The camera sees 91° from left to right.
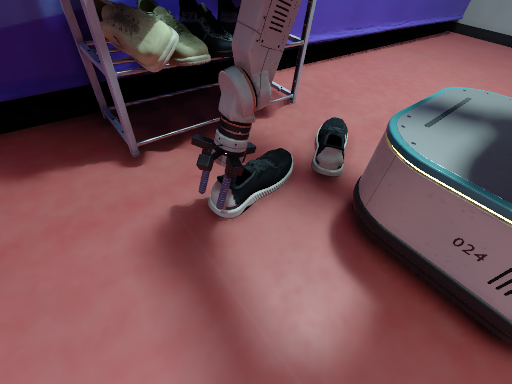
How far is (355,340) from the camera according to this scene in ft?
1.48

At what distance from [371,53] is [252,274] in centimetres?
183.1

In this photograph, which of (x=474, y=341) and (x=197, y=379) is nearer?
(x=197, y=379)

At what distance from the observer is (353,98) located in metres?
1.18

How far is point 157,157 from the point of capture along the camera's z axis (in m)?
0.76

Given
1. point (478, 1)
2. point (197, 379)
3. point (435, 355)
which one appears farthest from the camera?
point (478, 1)

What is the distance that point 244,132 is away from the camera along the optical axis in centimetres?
48.0

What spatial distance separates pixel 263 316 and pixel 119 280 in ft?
0.94

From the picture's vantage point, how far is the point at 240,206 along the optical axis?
61.2cm

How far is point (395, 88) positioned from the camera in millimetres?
1311

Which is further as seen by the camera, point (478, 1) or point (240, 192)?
point (478, 1)

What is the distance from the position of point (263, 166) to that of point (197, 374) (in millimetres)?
449

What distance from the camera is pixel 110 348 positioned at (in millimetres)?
410

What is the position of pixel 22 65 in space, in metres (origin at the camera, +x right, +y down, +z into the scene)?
(-0.651, -0.353, 0.697)

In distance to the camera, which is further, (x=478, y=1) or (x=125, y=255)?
(x=478, y=1)

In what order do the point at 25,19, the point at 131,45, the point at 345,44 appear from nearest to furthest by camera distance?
the point at 131,45
the point at 25,19
the point at 345,44

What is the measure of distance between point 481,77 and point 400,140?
1718 mm

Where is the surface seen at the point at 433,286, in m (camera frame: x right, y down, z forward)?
(0.382, 0.203, 0.538)

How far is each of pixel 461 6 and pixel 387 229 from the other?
282.9 cm

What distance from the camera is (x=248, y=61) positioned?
0.40m

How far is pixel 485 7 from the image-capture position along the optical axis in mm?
2253

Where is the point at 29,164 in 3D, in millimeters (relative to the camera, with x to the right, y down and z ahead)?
(-624, -76, 688)

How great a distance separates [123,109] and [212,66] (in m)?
0.72
